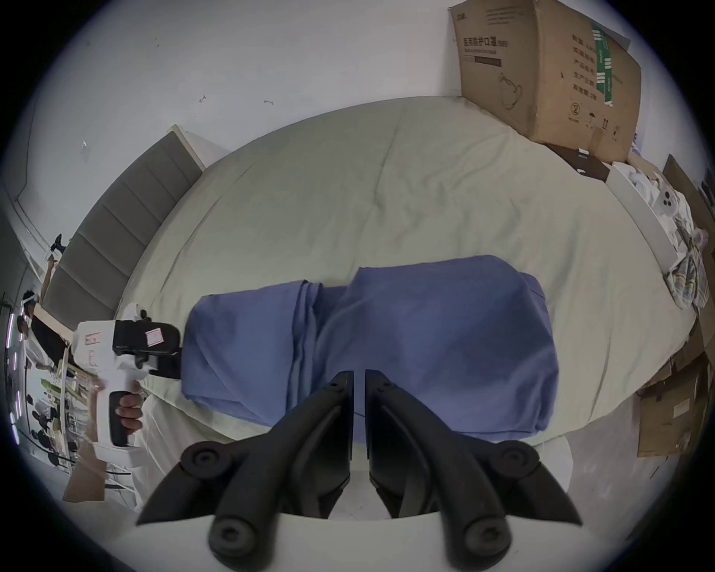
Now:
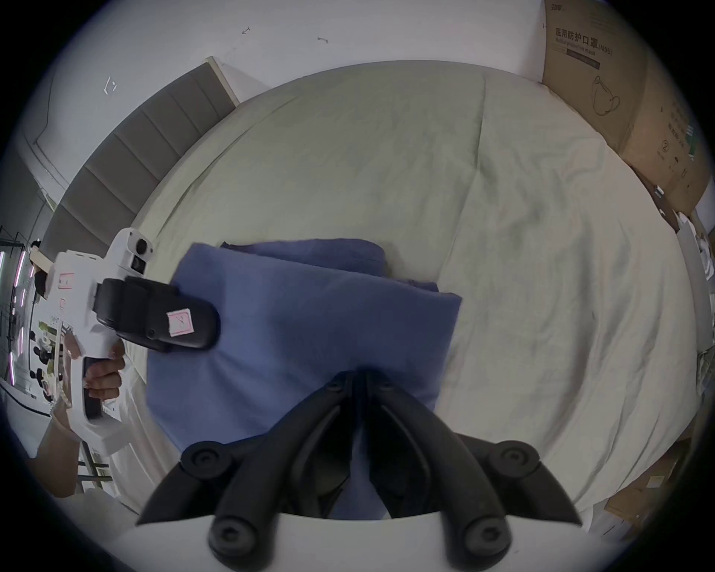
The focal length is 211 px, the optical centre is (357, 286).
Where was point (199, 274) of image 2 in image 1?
[207, 308]
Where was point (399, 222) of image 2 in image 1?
[323, 254]
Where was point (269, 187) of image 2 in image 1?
[244, 246]
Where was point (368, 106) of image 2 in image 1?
[305, 168]
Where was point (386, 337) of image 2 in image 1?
[315, 315]
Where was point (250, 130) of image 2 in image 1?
[220, 198]
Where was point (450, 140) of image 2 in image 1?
[359, 187]
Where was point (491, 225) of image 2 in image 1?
[380, 241]
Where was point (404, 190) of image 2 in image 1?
[326, 233]
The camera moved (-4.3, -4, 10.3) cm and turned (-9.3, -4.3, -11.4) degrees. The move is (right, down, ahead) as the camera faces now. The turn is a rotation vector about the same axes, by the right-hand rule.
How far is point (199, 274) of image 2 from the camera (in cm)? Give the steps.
In image 1: (207, 308)
Lens distortion: too large to triangulate
Estimated depth ≈ 15.9 cm
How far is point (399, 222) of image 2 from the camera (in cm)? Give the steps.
In image 1: (323, 254)
Lens distortion: small
Corrected for the turn = (323, 254) rotated by (9.3, 4.3, 11.4) degrees = (349, 214)
Parallax in x = 349 - 399 = -50 px
Pixels from centre = 349 - 357 = -8 px
Depth = (focal length · move right - pixels from centre · move ahead) / parallax = (211 · (-4.3) - (-8) · 10.3) / (-50) = (-907.3 - (-82.4)) / (-50) = -824.9 / (-50) = 16.5 cm
